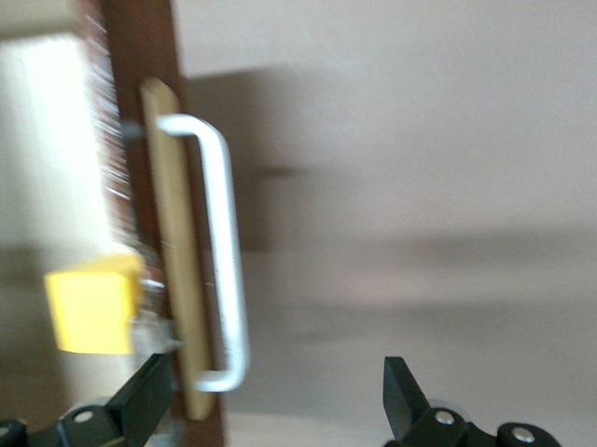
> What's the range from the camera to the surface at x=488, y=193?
11.9 inches
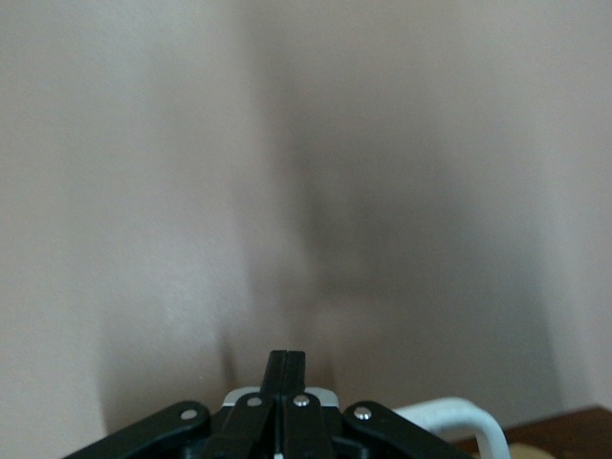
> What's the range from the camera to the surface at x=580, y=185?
12.3 inches
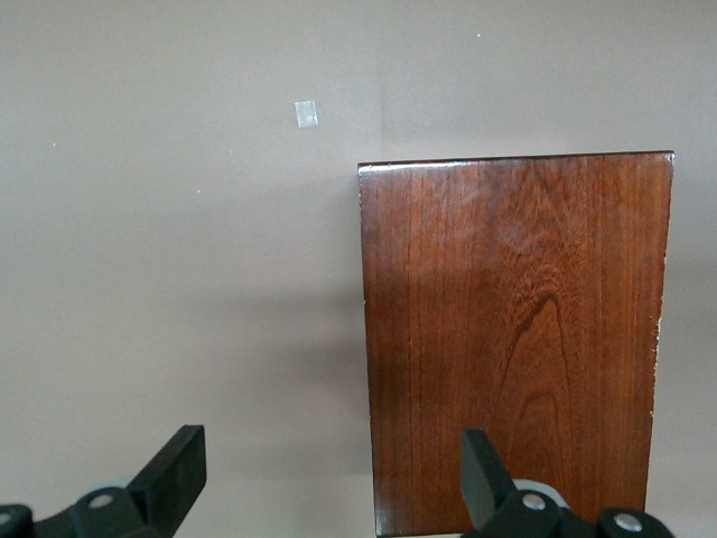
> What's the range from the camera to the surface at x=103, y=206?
21.7 inches
